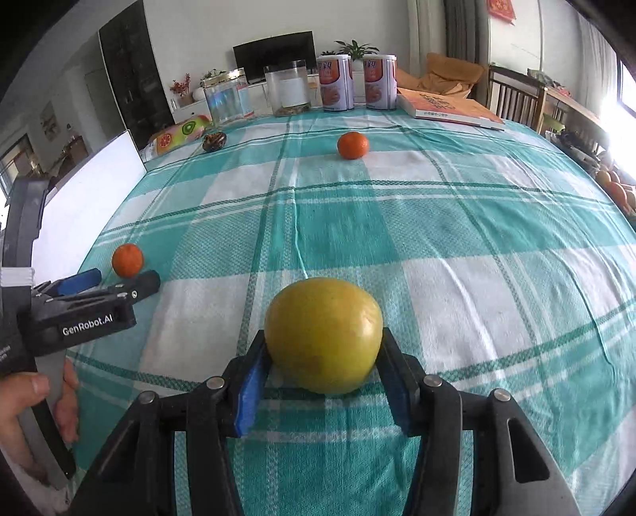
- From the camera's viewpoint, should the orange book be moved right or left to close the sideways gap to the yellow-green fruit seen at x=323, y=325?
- left
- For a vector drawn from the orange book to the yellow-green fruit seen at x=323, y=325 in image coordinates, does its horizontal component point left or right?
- left
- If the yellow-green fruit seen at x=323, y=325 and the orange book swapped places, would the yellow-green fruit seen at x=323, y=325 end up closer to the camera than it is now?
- no
